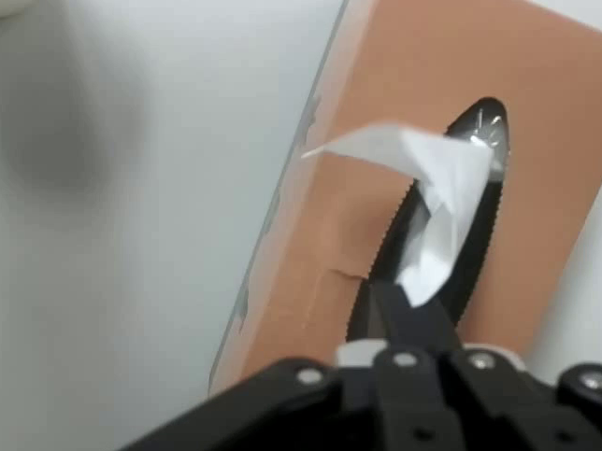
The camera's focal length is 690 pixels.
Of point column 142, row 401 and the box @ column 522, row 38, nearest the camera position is the box @ column 522, row 38.
